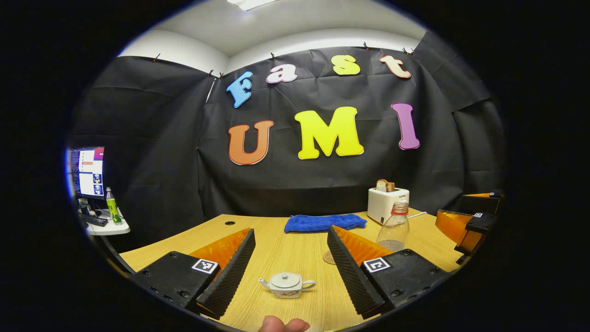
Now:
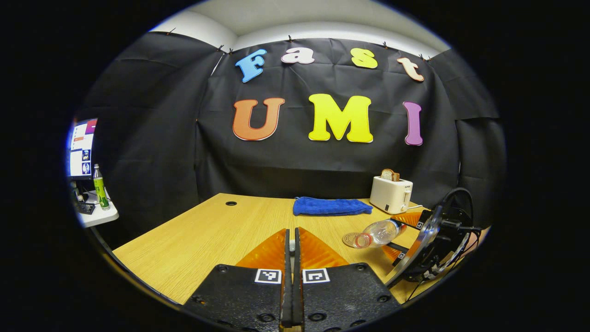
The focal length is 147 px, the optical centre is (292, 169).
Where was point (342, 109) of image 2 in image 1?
[328, 123]
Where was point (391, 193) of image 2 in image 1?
[385, 205]
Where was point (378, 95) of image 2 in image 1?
[364, 102]
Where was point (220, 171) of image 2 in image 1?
[222, 194]
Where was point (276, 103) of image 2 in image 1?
[265, 126]
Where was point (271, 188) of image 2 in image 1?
[268, 208]
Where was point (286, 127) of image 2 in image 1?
[276, 149]
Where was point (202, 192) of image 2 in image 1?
[207, 214]
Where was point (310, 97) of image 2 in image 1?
[296, 116]
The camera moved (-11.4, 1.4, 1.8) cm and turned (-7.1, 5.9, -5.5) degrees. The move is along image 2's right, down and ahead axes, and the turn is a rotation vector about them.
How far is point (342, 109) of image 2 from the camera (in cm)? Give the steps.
In image 1: (328, 123)
Lens distortion: too large to triangulate
Depth by eye: about 66.5 cm
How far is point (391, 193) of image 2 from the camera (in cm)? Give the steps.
In image 1: (385, 205)
Lens distortion: too large to triangulate
Depth by eye: about 48.4 cm
